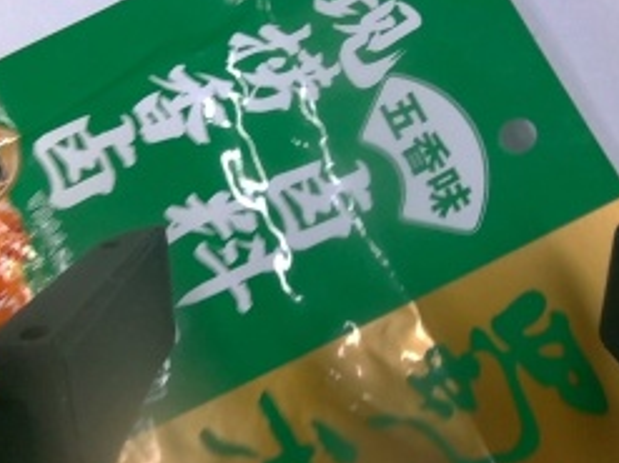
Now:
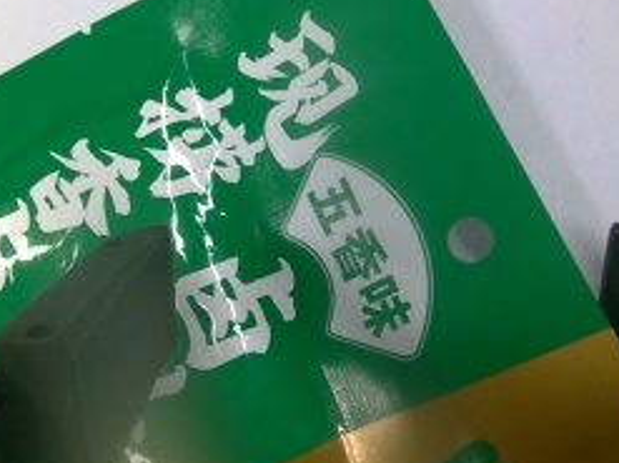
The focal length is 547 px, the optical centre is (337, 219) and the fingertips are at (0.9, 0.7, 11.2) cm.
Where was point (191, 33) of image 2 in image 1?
out of view
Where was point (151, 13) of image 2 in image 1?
out of view
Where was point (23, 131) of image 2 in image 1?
[122, 59]
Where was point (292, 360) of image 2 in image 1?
[370, 242]
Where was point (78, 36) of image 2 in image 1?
out of view
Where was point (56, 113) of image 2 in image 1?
[151, 45]
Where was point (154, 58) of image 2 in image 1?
out of view
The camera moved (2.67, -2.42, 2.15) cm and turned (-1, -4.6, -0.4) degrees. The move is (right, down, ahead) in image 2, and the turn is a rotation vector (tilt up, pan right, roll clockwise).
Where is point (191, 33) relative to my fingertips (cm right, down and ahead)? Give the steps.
Match in image 1: out of view, so can't triangulate
Depth ~ 11.9 cm
Right of the camera = (x - centre x) * depth / focal length = (191 - 337) * 11.9 / 547 = -3.2 cm
Down from the camera = (y - centre y) * depth / focal length = (33 - 219) * 11.9 / 547 = -4.0 cm
From the fingertips = (right, down, depth) - fingertips = (-3.2, -4.0, 11.9) - (0.9, 0.7, 11.2) = (-4.1, -4.7, 0.7) cm
Is that point where the fingertips would close? no
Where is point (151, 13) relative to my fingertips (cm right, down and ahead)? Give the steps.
Match in image 1: out of view, so can't triangulate
Depth ~ 12.1 cm
Right of the camera = (x - centre x) * depth / focal length = (151 - 337) * 12.1 / 547 = -4.1 cm
Down from the camera = (y - centre y) * depth / focal length = (13 - 219) * 12.1 / 547 = -4.6 cm
From the fingertips = (right, down, depth) - fingertips = (-4.1, -4.6, 12.1) - (0.9, 0.7, 11.2) = (-5.0, -5.3, 0.9) cm
Is that point where the fingertips would close? no
